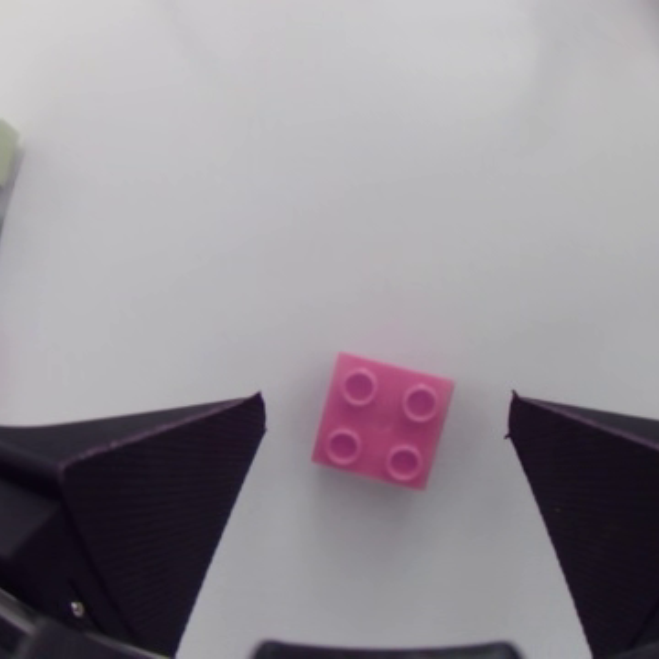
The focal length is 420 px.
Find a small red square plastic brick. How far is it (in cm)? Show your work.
Position in the image: (385, 414)
Opposite edges: (324, 407), (438, 435)
Span in pixels = √((438 - 324)² + (435 - 407)²) = 117 px
Actual span ≈ 3.1 cm
Distance = focal length × actual span / span in pixels = 420 × 3.1 / 117 = 11.1 cm
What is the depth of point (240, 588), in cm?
11.4
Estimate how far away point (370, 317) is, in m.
0.128
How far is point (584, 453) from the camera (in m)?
0.066
